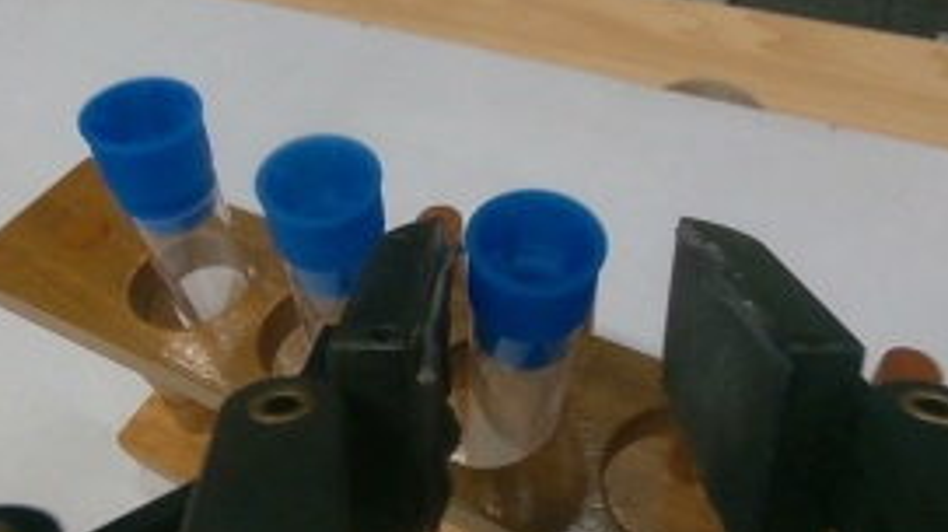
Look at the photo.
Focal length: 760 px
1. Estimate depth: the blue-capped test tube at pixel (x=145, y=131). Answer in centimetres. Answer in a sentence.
From the viewpoint of this photo, the blue-capped test tube at pixel (x=145, y=131) is 10.8cm away.
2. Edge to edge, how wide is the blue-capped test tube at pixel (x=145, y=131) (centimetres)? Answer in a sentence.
The breadth of the blue-capped test tube at pixel (x=145, y=131) is about 1.4cm.
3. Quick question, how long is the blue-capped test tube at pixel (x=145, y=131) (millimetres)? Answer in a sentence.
At full length, the blue-capped test tube at pixel (x=145, y=131) measures close to 40mm.
